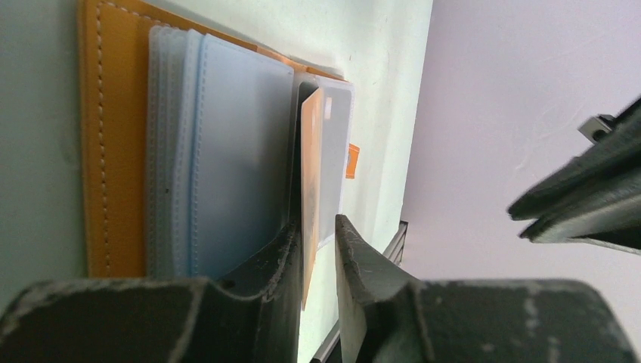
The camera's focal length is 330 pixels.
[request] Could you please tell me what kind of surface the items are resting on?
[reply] A pale, smooth tabletop
[request] how much further forward from fingertips to the point at pixel (311, 150)
No need to be exact. Say it as you would aloud.
[reply] two centimetres
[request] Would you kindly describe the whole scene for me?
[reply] A tan holder with stitched edges lies open on a light surface, with greyish sleeves inside it. Dark gripper fingers reach in from the bottom of the view around an upright tan-edged piece. A pale, pinkish area fills the right side, with another dark object partly in view there.
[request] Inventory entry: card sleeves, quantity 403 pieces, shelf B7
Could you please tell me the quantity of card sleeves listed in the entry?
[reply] 403 pieces
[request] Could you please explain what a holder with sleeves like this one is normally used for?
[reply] It is normally used to store and organise flat items such as cards.
[request] Do I correct left or right to get aligned with the open card holder at pixel (113, 150)?
[reply] left
